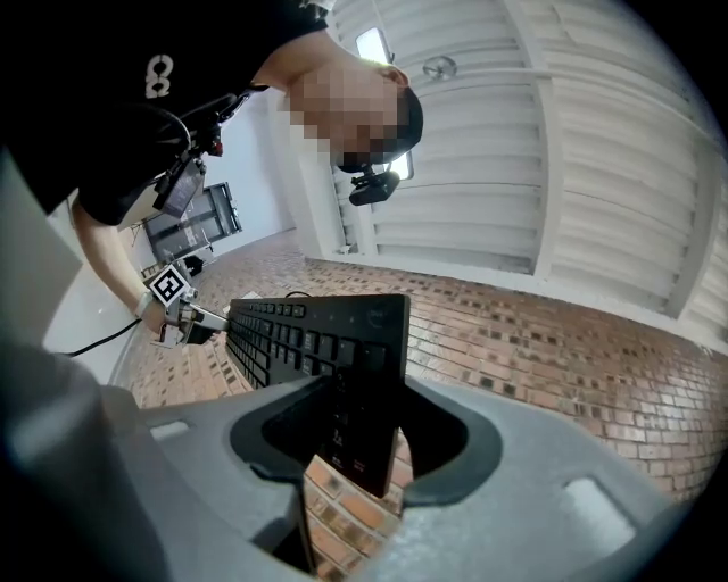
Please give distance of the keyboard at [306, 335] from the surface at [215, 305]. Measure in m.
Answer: 1.82
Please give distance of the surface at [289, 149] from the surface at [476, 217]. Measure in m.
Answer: 1.93
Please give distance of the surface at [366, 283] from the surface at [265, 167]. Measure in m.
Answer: 7.19
